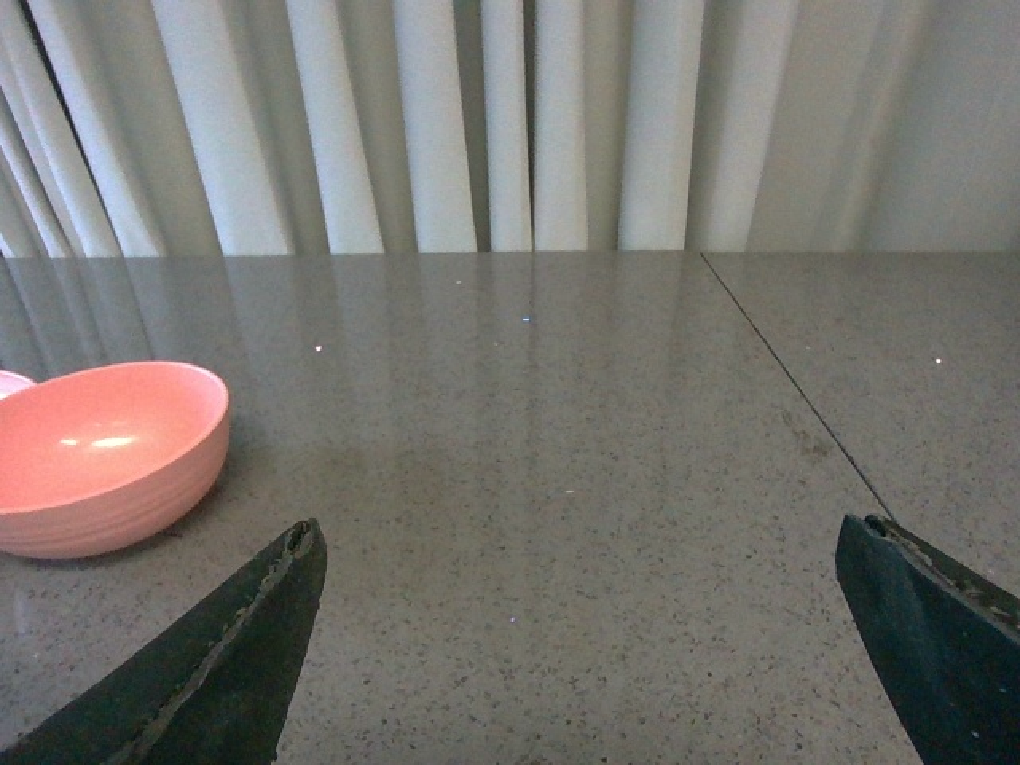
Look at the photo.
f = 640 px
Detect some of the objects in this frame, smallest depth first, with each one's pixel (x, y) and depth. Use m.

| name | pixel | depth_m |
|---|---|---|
| pink bowl | [101, 459] | 0.368 |
| pink bowl | [10, 383] | 0.430 |
| white vertical blind | [131, 128] | 0.679 |

